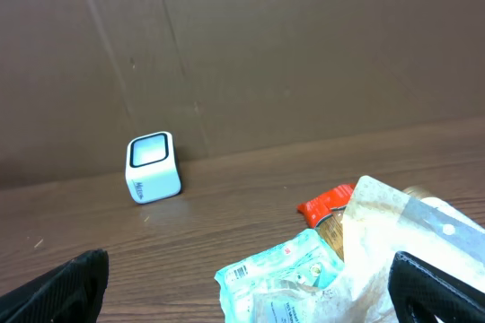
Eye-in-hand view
direction to move the white barcode scanner to reach the teal packet, left or right: right
Toward the white barcode scanner, the teal packet must move in the image in this vertical direction: up.
depth from camera, the teal packet vs the white barcode scanner: closer
